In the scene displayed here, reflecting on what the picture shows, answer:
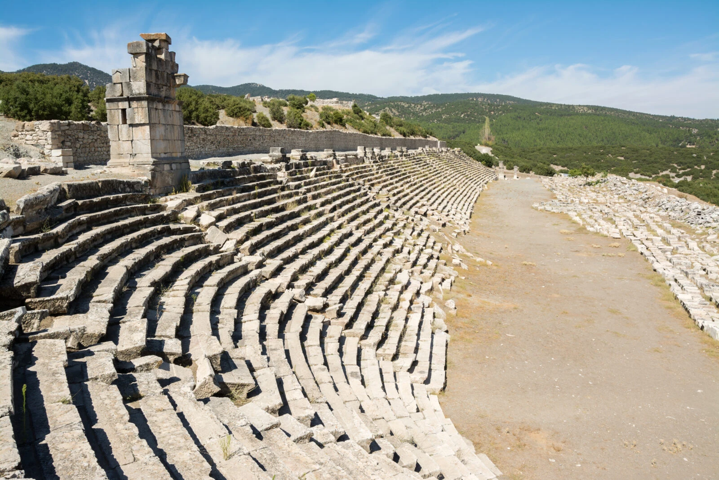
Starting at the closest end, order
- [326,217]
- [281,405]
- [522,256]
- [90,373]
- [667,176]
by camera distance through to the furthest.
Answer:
[90,373]
[281,405]
[326,217]
[522,256]
[667,176]

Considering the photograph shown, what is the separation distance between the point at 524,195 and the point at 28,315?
33614 millimetres

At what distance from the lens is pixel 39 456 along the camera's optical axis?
2.61m

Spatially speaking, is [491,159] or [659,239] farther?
[491,159]

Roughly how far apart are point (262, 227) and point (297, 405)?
5914mm

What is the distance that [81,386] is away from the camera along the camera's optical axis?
11.4ft

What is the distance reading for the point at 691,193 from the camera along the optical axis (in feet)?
112

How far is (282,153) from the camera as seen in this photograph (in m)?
14.7

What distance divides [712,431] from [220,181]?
9893 millimetres

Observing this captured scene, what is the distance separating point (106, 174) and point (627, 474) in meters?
9.67

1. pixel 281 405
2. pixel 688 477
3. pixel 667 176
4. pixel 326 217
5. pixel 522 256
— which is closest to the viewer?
pixel 281 405

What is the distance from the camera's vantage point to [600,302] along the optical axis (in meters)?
11.5

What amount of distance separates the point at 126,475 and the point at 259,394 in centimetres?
190

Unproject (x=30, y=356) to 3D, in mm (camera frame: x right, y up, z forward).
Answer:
(-2523, -889, 3658)

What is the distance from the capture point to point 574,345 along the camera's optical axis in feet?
29.1

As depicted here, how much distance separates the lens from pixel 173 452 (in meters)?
3.00

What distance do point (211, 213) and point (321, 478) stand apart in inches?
268

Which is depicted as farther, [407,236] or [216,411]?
[407,236]

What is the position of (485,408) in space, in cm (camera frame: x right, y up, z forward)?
(173, -232, 659)

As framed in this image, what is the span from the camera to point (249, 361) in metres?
5.03

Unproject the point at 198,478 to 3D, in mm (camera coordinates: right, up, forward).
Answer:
(-925, -1372, 2748)

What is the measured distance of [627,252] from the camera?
17.0m

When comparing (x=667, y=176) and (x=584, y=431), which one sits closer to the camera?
(x=584, y=431)
